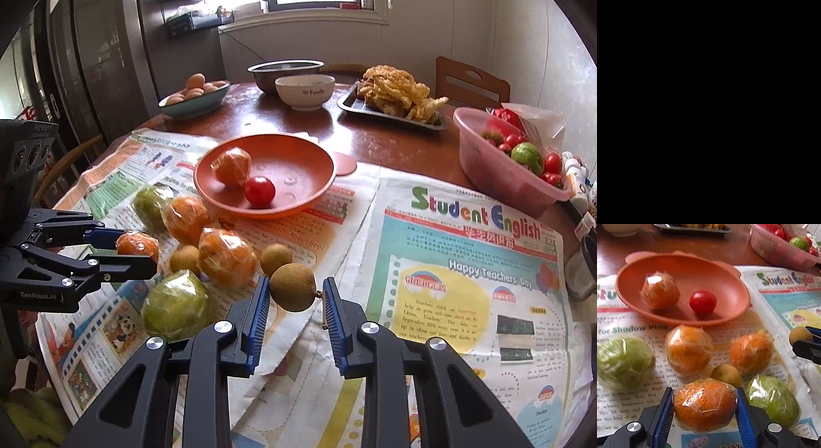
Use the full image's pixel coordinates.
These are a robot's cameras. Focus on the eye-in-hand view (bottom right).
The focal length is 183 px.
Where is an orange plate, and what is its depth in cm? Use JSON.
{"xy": [727, 278], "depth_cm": 23.4}
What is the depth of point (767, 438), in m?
0.07
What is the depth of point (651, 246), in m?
0.29
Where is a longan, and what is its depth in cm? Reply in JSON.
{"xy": [726, 374], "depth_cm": 14.5}
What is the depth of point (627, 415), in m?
0.13
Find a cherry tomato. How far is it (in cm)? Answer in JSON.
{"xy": [702, 302], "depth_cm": 18.9}
